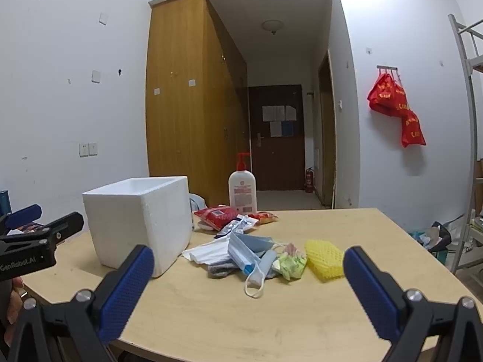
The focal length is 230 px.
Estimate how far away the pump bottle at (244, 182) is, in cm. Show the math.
True span ~ 8.1 cm
Edges: (228, 184), (255, 182)
Span in pixels = sqrt((255 - 228)**2 + (184 - 182)**2) = 27 px
Depth = focal length * true span / span in pixels = 230 * 8.1 / 27 = 69.0 cm
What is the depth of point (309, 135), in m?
4.204
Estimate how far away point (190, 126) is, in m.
1.903
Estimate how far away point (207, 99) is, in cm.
196.9
